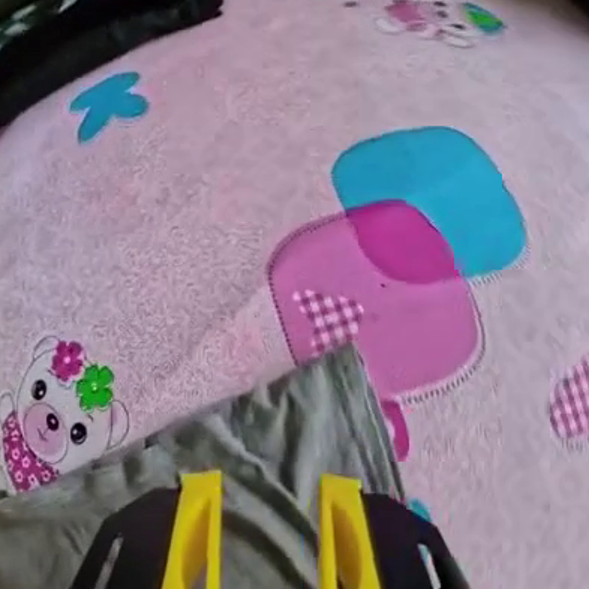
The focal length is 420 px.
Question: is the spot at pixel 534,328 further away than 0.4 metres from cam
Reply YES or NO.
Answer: NO

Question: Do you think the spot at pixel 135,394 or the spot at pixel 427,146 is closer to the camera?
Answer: the spot at pixel 135,394

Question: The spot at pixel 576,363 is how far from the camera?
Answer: I'd say 0.253 metres.

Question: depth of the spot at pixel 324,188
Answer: I'd say 0.322 metres.

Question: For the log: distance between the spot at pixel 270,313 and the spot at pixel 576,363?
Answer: Looks like 0.208 metres.

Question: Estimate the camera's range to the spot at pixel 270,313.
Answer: That's 0.284 metres.

